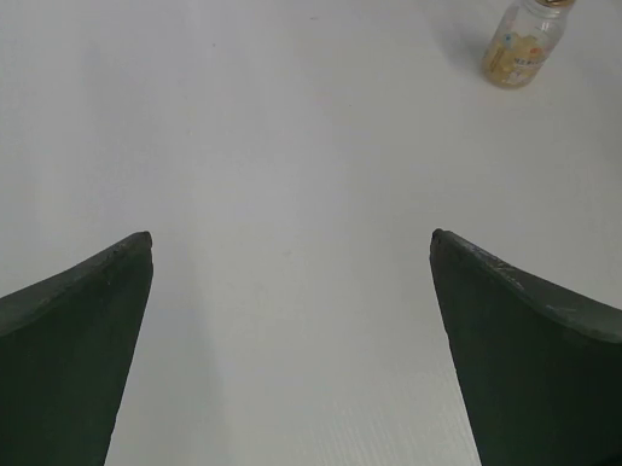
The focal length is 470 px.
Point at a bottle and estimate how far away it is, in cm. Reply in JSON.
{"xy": [533, 23], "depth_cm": 38.3}
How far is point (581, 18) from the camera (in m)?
0.49
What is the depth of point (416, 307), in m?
0.35
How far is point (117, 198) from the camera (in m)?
0.39
